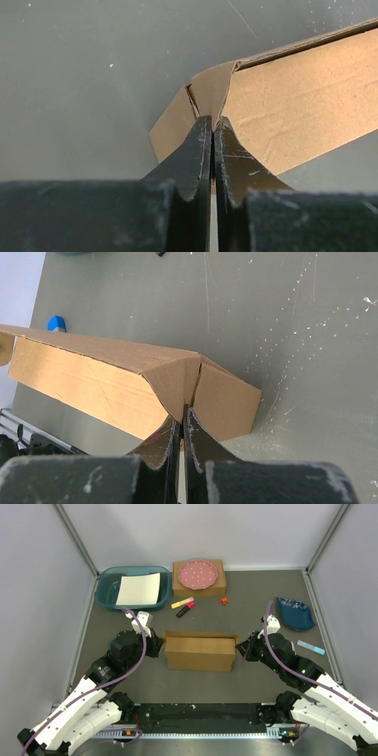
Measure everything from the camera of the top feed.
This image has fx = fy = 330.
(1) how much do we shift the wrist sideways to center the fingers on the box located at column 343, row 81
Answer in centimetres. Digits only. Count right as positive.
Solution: +7.9
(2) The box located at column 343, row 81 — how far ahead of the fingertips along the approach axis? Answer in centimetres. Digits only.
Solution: 4.9
